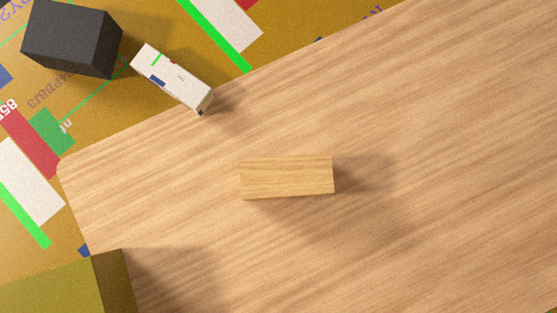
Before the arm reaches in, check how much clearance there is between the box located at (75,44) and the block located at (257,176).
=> 0.15m
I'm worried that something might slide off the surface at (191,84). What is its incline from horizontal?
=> 0 degrees
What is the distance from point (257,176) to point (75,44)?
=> 0.19m
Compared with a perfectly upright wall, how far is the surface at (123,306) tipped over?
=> 0 degrees
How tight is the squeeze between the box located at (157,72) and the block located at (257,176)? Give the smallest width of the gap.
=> 0.06m
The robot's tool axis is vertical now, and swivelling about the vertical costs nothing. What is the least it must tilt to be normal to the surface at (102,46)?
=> 89 degrees
